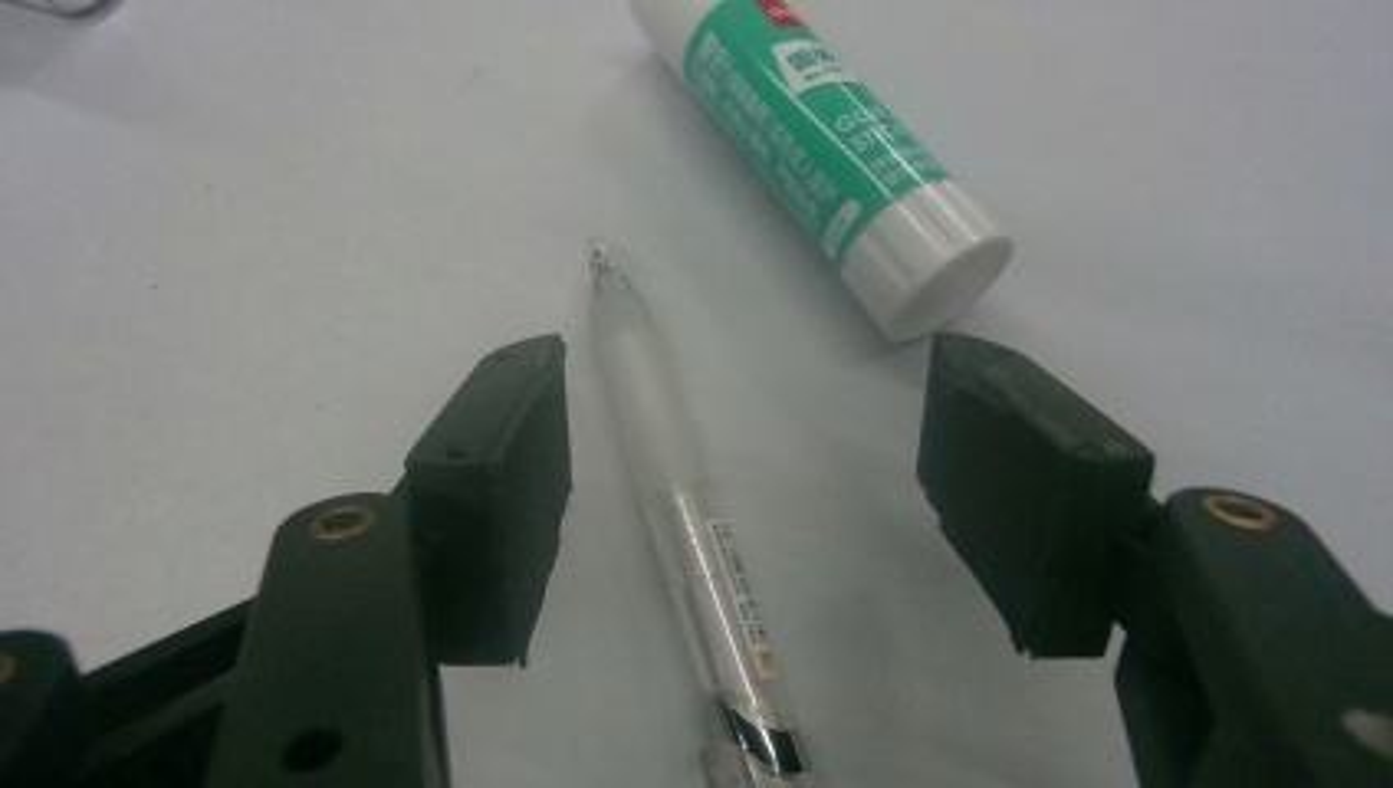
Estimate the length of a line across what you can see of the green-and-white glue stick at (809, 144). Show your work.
Actual size ≈ 2.3 cm
Endpoints: (766, 179), (871, 95)
Size in pixels = √((871 − 766)² + (179 − 95)²) = 134 px
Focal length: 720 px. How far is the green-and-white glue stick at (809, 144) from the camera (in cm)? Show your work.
Depth = focal length × actual size / size in pixels = 720 × 2.3 / 134 = 12.4 cm
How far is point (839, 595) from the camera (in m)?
0.112
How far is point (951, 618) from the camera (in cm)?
11.0
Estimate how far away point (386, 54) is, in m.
0.172
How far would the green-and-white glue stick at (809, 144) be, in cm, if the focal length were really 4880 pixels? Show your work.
Depth = focal length × actual size / size in pixels = 4880 × 2.3 / 134 = 83.8 cm
